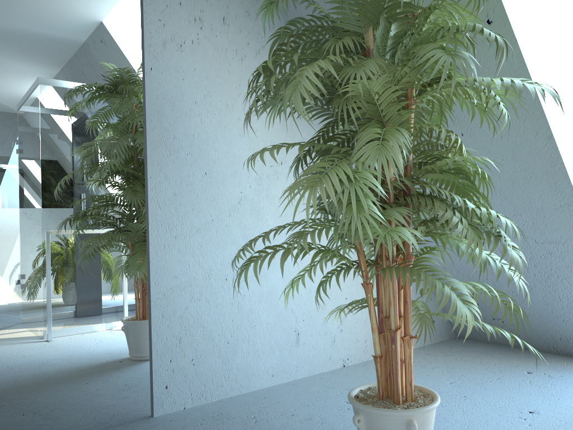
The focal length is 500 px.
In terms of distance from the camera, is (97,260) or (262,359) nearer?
(97,260)

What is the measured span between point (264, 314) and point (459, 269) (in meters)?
1.30

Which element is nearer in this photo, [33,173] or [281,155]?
[33,173]

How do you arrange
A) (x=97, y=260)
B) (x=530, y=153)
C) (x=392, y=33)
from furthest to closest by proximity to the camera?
(x=530, y=153) > (x=97, y=260) > (x=392, y=33)

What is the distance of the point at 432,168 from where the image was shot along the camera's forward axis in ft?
5.33

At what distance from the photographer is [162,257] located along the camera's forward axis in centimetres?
222

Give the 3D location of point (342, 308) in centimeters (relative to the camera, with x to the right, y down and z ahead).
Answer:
(20, 33, 172)

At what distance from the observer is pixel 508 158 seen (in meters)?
2.35

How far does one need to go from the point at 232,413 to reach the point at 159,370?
0.37 metres

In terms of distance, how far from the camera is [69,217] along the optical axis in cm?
201

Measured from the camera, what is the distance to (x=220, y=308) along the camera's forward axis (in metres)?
2.39

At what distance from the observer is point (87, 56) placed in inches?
82.0

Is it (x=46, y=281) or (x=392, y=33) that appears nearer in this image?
(x=392, y=33)

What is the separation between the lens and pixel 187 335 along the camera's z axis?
227 centimetres

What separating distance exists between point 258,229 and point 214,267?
1.03 ft

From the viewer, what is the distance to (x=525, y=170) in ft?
7.66

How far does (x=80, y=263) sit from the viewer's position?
2.03 metres

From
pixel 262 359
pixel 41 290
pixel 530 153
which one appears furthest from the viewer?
pixel 262 359

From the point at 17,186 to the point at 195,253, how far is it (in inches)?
31.1

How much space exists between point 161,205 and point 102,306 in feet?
1.64

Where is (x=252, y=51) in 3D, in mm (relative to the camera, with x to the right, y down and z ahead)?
(-175, -848, 2571)

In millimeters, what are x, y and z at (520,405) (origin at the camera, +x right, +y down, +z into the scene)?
(1014, 825, 2154)

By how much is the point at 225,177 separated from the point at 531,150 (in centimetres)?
143
